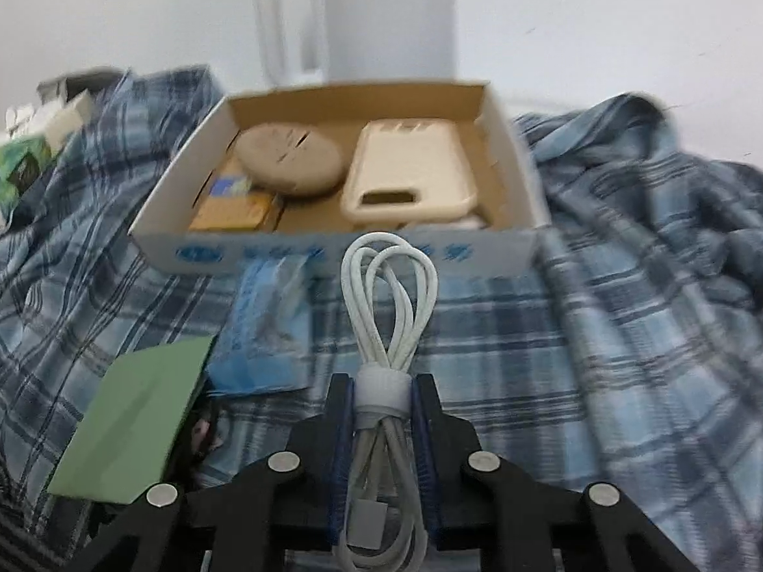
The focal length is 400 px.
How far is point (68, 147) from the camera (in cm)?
28.5
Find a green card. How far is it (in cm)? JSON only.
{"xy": [134, 428], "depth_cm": 13.6}
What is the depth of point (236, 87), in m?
0.487
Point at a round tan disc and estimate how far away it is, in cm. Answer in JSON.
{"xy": [290, 161], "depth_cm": 25.8}
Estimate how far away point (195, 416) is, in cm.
14.8
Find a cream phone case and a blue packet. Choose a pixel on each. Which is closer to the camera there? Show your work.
Cream phone case: at (411, 174), depth ≈ 25.5 cm
Blue packet: at (264, 333), depth ≈ 16.2 cm
Compare the depths: 16.2 < 25.5
Closer to the camera: blue packet
